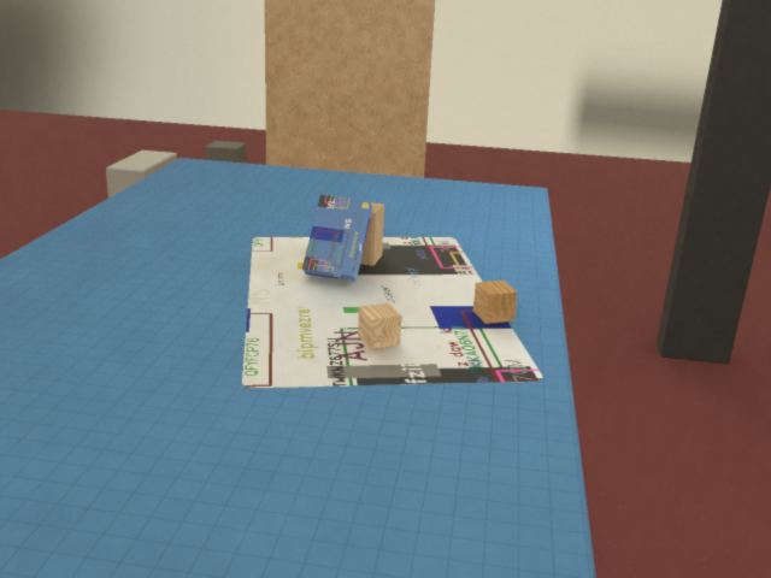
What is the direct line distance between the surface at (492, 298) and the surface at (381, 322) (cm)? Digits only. 10.8
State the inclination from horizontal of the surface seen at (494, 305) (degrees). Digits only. 90
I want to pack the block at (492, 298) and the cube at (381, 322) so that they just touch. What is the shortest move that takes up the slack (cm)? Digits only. 8.6
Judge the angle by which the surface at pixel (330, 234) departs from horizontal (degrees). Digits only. 49
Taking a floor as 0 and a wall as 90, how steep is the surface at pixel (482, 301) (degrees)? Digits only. 89
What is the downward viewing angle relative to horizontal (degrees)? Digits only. 22
